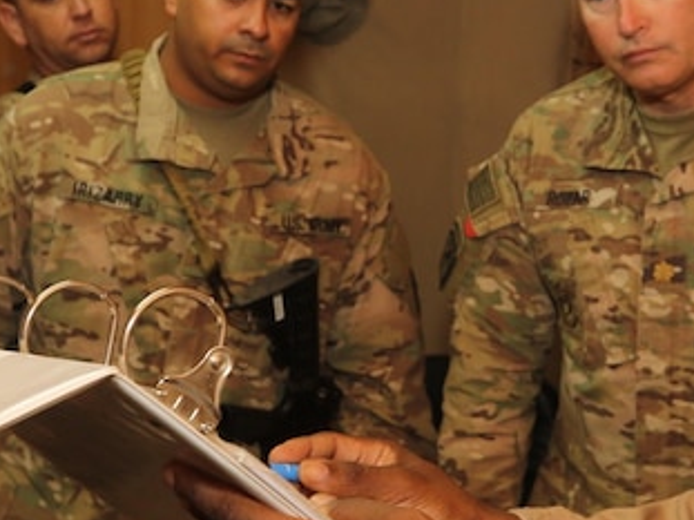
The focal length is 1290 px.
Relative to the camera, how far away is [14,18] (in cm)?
389

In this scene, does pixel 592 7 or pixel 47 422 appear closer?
pixel 47 422

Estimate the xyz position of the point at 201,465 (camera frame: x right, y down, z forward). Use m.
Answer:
(-0.10, 0.14, 0.91)

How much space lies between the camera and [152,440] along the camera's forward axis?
0.92 m

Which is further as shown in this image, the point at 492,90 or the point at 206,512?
the point at 492,90

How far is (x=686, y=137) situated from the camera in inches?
98.1

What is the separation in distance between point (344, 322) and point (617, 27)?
2.65 ft

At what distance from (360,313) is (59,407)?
177 centimetres

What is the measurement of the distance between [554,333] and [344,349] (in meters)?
0.43

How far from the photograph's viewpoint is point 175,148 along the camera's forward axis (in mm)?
2618

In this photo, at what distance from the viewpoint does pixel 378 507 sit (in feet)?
3.01

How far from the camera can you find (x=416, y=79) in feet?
11.9

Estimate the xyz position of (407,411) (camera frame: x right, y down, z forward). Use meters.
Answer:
(0.13, 0.31, 2.68)

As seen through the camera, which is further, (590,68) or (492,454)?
(590,68)

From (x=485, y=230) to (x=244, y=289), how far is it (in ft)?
1.62

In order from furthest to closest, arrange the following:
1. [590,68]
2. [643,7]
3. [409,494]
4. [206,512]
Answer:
[590,68]
[643,7]
[409,494]
[206,512]

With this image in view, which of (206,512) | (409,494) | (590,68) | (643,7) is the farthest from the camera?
(590,68)

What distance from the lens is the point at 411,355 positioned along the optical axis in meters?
2.68

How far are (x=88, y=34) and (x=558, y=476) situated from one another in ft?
6.35

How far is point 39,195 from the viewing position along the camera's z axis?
259 centimetres

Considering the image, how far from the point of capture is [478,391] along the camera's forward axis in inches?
100

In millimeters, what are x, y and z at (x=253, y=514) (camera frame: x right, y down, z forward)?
(-64, 176, 914)

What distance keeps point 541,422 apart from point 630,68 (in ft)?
2.92
